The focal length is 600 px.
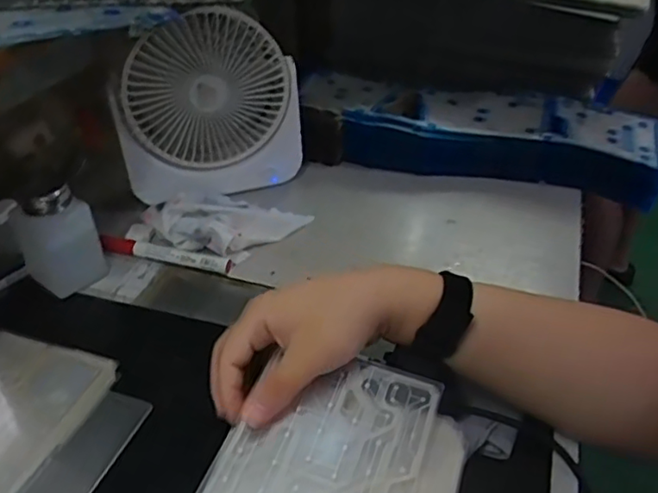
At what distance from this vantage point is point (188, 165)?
2.154 feet

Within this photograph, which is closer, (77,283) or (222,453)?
(222,453)

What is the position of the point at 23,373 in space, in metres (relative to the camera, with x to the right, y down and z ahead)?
(-0.239, 0.100, 0.470)

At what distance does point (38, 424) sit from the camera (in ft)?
1.416

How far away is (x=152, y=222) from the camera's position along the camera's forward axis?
63.2 centimetres

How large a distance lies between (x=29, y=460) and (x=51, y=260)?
190 millimetres

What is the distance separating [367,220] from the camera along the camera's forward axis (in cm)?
65.7

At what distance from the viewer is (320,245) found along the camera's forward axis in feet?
2.042

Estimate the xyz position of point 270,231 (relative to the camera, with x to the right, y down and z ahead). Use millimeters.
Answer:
(-61, -16, 624)

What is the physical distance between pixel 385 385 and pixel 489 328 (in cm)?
8.1

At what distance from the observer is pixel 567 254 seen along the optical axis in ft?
1.980

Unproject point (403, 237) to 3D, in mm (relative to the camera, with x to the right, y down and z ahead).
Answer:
(79, -10, 632)

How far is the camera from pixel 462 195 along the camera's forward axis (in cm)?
69.8

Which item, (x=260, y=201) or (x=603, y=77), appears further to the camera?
(x=603, y=77)

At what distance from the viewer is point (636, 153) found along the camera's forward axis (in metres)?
0.695

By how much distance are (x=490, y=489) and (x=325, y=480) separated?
0.374 feet

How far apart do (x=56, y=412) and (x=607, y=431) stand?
15.42 inches

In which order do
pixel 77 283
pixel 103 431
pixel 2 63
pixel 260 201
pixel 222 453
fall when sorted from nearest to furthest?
pixel 2 63
pixel 222 453
pixel 103 431
pixel 77 283
pixel 260 201

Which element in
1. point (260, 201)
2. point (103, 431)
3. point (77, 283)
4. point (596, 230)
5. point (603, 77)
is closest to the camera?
point (103, 431)

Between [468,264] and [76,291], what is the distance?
0.374 m

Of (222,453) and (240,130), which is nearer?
(222,453)

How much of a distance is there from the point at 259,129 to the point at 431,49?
30.2 cm

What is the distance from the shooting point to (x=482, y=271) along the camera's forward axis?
58.6cm
